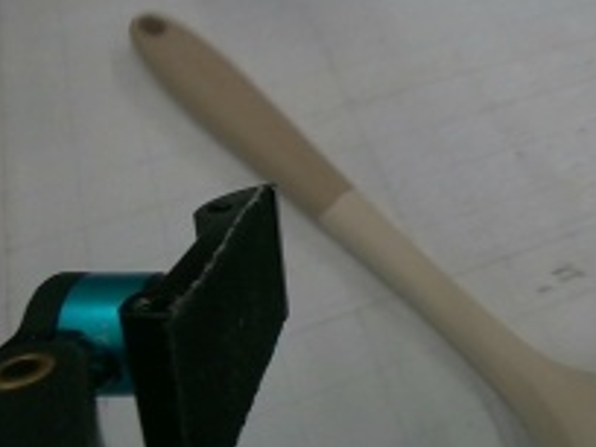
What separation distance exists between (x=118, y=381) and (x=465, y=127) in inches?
6.74

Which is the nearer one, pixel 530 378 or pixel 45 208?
pixel 530 378

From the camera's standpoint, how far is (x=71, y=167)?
23.4cm

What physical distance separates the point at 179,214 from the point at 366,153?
0.212ft

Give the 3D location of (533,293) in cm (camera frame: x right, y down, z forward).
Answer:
(7.0, 2.1, 18.1)

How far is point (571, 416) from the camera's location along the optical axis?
160mm

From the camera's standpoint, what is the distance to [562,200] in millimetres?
197

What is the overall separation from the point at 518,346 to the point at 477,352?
0.012m

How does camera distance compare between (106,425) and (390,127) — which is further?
(390,127)

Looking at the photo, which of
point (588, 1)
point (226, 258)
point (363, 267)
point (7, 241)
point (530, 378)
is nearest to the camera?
point (226, 258)

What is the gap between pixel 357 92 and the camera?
0.774 ft

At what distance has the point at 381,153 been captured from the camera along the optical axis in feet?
0.717

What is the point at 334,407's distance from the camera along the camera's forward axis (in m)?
0.173

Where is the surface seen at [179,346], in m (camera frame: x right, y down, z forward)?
(-0.012, 0.013, 0.074)

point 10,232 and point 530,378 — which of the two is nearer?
point 530,378

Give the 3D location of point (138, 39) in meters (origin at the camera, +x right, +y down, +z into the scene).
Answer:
(-0.060, -0.071, 0.259)

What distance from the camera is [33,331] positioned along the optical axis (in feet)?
0.265

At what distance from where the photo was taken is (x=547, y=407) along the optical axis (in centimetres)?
16.2

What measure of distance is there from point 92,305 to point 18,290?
141 millimetres

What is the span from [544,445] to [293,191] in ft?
0.358

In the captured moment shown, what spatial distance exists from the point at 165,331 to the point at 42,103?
205 mm

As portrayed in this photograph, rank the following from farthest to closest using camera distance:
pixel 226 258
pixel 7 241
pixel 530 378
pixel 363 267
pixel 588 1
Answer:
pixel 588 1 → pixel 7 241 → pixel 363 267 → pixel 530 378 → pixel 226 258

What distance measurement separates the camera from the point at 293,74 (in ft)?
0.805
